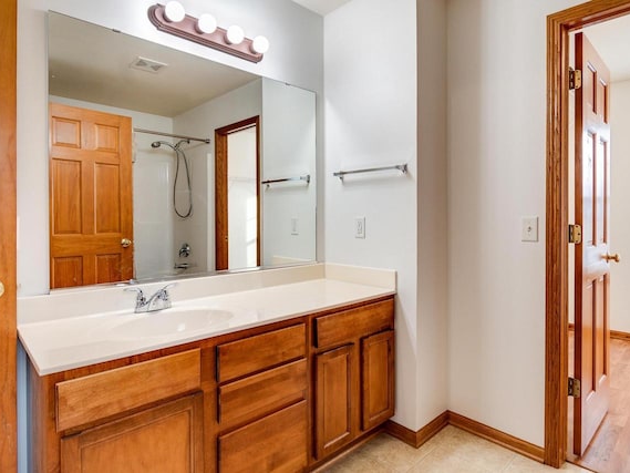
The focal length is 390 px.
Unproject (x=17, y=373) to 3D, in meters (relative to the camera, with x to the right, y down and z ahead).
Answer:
(-1.00, 0.46, 1.33)

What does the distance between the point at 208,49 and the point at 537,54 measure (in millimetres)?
1547

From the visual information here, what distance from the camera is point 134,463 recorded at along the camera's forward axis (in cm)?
116

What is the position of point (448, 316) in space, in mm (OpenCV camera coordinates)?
(738, 439, 2167)

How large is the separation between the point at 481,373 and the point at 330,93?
1794 mm

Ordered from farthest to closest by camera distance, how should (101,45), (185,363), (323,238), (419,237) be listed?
(323,238), (419,237), (101,45), (185,363)

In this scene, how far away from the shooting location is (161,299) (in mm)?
1676

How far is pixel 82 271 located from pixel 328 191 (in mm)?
1384

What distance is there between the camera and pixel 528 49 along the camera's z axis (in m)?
1.85

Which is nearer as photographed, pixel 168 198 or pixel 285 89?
pixel 168 198

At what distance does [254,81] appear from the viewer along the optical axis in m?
2.10

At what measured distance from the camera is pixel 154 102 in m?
1.77

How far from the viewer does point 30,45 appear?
4.66 feet

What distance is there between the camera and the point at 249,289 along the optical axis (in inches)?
81.7

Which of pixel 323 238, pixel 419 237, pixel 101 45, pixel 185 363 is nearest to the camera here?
pixel 185 363

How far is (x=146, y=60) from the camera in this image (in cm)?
173

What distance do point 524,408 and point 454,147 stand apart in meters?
1.35

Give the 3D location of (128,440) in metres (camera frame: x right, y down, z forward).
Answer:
(-0.54, 0.59, 1.15)

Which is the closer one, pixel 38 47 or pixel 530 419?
pixel 38 47

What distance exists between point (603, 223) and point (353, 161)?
1463 mm

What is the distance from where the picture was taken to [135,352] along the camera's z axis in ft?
3.77

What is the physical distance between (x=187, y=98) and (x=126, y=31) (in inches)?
13.7
